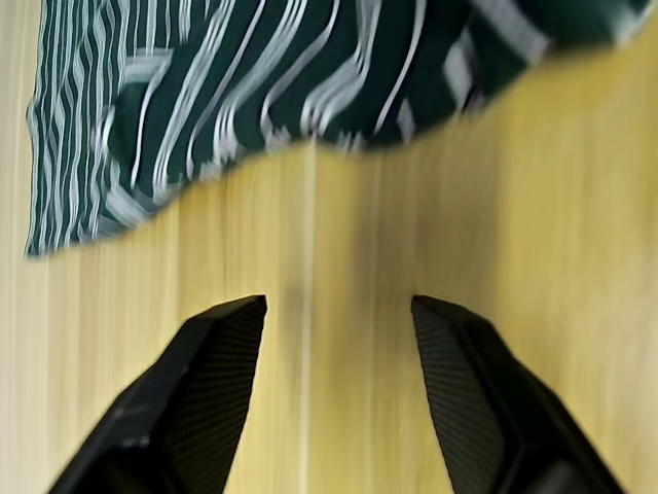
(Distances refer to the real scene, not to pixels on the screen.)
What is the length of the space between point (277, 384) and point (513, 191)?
0.125 meters

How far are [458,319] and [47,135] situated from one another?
0.358 m

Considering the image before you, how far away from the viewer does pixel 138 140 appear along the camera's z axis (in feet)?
0.594

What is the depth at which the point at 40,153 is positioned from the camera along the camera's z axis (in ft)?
0.898

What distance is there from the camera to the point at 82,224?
0.228 meters

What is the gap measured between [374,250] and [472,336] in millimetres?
60

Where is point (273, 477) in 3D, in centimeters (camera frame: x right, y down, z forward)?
(-2.8, 9.8, 14.7)

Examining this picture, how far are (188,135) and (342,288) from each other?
11.4cm

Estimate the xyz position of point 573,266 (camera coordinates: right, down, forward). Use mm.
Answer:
(72, -1, 94)

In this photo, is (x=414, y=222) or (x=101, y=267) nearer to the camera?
(x=414, y=222)

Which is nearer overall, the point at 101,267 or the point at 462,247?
the point at 462,247

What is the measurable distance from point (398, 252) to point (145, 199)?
0.503ft

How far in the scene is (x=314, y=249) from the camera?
134 mm

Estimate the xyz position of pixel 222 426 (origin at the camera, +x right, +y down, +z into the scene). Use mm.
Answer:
(-26, 37, 73)

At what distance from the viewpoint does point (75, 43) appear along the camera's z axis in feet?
0.767

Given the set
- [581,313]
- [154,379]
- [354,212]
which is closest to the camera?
[154,379]

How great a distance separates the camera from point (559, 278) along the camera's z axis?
0.095 metres

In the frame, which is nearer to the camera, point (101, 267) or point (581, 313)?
point (581, 313)

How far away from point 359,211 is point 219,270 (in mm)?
86

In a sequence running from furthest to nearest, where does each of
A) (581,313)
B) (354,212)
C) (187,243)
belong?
(187,243) → (354,212) → (581,313)

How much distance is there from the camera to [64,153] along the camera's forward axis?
0.246 metres

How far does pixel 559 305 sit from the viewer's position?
0.095m

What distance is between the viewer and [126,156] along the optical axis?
0.186 metres
